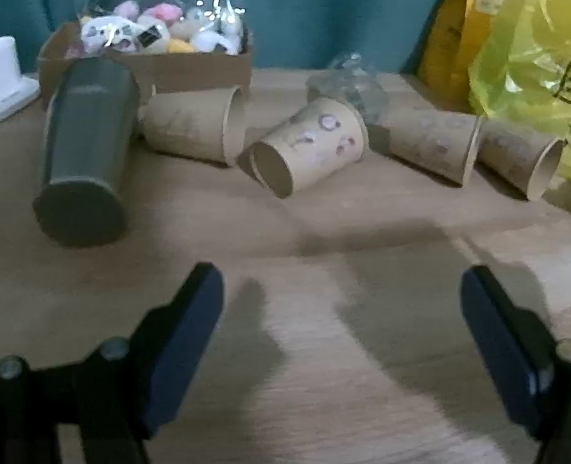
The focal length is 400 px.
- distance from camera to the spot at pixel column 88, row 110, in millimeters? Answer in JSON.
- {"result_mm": 261}
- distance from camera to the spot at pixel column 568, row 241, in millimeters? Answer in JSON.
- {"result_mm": 312}
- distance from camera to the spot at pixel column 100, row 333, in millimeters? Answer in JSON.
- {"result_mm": 225}
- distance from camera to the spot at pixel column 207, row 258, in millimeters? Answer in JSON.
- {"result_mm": 279}
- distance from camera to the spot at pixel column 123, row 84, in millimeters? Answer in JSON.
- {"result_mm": 301}
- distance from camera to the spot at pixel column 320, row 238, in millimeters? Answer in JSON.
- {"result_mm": 302}
